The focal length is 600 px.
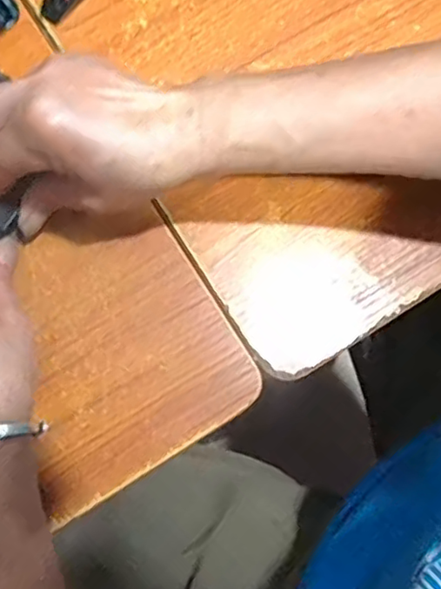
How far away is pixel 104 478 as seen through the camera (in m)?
0.33

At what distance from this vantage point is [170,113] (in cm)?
29.1

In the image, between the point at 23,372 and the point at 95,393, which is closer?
the point at 23,372

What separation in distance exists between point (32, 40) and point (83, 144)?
5.80 inches

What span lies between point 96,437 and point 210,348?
81mm

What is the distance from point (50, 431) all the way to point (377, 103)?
239 mm

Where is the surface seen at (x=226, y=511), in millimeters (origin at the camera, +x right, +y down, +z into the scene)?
(4, 165, 471)

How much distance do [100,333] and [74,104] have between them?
13.2 centimetres

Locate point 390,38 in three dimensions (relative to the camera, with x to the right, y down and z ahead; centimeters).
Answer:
(10.9, -16.4, 39.3)

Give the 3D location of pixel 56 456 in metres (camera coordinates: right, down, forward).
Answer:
(-0.091, 0.089, 0.331)

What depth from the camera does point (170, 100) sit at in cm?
29.2

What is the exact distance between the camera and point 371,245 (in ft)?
1.20

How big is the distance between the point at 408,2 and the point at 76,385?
1.063 ft

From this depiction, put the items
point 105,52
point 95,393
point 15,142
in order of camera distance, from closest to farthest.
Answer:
point 15,142
point 95,393
point 105,52

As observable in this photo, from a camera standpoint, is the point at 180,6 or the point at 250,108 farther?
the point at 180,6

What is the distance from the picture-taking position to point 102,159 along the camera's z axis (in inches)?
11.12

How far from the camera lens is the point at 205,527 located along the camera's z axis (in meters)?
0.46

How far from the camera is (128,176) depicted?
0.29m

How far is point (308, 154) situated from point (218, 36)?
142mm

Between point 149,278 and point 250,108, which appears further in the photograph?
point 149,278

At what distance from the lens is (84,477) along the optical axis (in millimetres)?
330

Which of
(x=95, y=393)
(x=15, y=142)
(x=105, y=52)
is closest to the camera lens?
(x=15, y=142)

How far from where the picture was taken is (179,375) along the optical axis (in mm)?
344
